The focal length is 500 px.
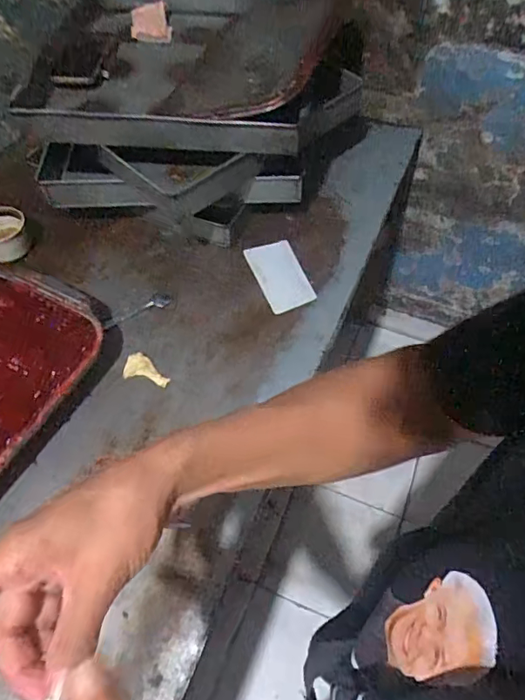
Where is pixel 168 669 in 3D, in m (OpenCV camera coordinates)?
(-0.104, 0.355, 0.572)

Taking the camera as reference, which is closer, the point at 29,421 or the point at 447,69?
the point at 29,421

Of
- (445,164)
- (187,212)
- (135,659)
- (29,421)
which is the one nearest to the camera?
(135,659)

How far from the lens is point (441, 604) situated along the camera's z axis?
0.962 feet

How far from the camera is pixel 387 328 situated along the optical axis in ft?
5.441

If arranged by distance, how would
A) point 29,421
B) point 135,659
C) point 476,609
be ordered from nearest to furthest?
1. point 476,609
2. point 135,659
3. point 29,421

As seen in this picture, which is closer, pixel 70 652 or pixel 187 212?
pixel 70 652

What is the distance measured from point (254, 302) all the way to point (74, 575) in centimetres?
60.6

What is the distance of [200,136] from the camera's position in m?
0.762

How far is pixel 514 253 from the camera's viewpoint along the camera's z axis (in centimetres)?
121.8

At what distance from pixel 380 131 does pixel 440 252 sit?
0.430 metres

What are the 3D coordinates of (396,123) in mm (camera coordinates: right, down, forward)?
(294, -498, 1079)

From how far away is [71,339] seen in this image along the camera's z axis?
2.486 feet

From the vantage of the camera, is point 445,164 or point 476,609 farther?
point 445,164

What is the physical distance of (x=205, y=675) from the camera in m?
1.169

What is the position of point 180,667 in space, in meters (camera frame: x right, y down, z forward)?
(-0.091, 0.353, 0.573)

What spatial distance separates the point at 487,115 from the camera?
39.35 inches

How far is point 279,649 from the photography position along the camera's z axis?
122.2 centimetres

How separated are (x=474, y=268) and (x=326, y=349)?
2.529 ft

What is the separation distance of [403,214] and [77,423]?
3.207 ft

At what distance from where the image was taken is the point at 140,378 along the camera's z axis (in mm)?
773

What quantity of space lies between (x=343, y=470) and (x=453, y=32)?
0.985m

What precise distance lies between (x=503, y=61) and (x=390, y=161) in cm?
28.1
